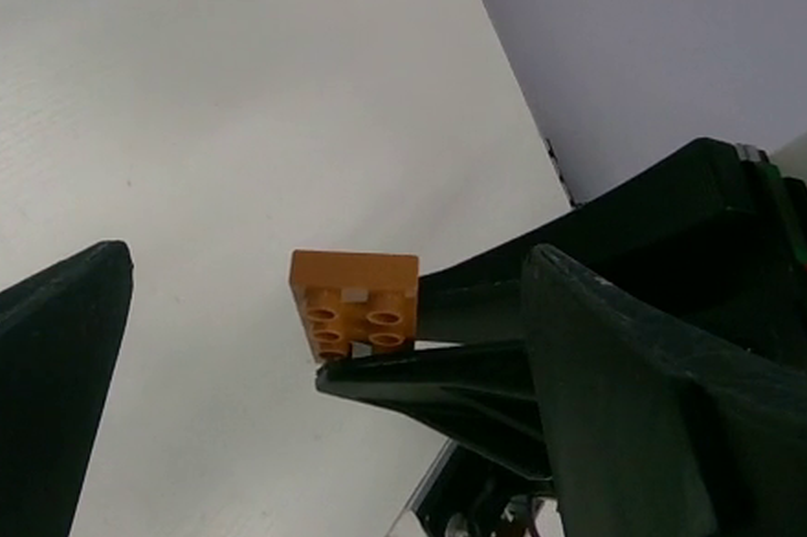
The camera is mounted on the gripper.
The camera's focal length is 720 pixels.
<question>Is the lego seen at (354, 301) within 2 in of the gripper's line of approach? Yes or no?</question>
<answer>Yes.</answer>
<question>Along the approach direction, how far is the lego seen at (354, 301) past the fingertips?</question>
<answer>0.8 cm.</answer>
